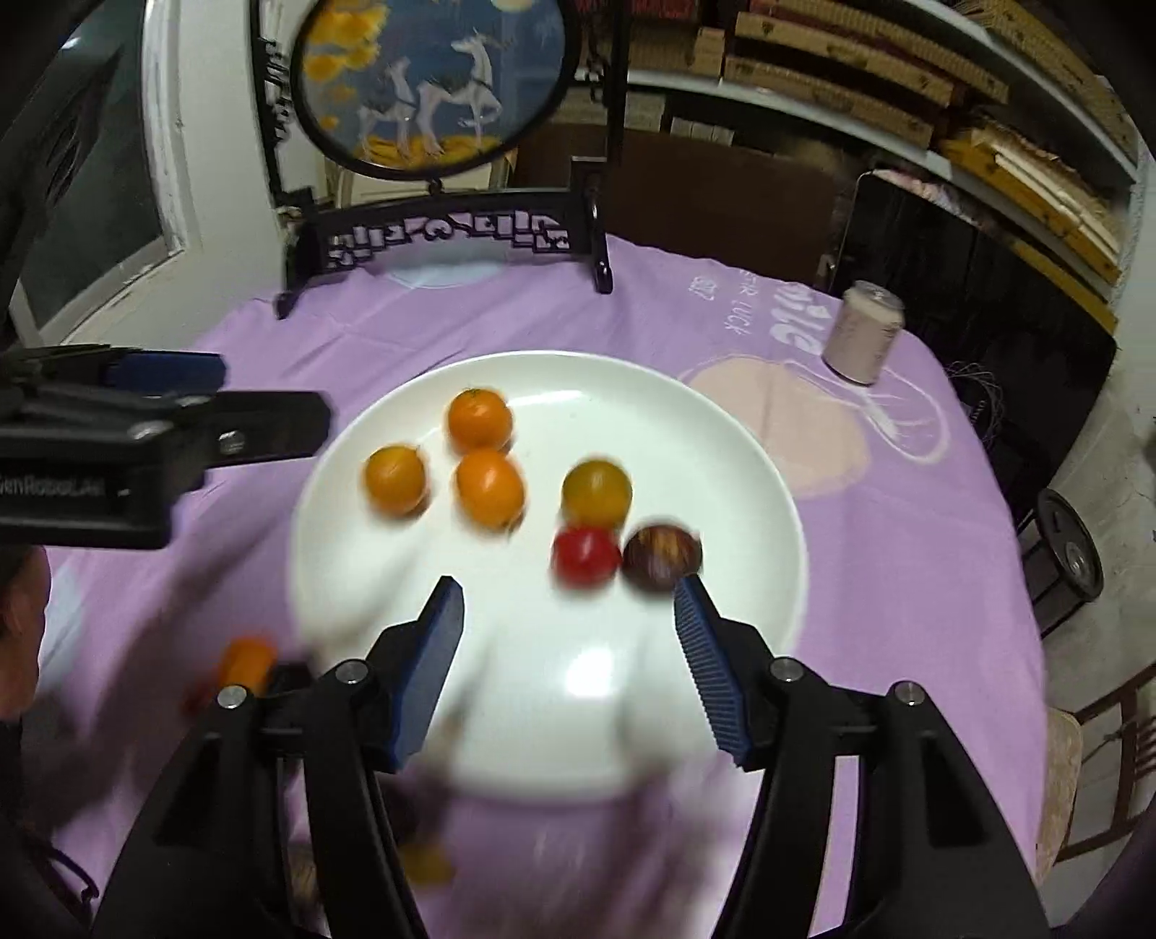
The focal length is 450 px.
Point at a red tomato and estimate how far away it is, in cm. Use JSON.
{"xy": [587, 555], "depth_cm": 19.5}
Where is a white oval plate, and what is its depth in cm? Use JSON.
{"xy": [568, 693], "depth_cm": 17.5}
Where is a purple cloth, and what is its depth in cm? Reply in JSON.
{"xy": [917, 581], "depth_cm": 21.1}
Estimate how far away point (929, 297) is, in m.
0.734
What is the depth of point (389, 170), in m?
0.371
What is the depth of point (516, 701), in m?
0.171
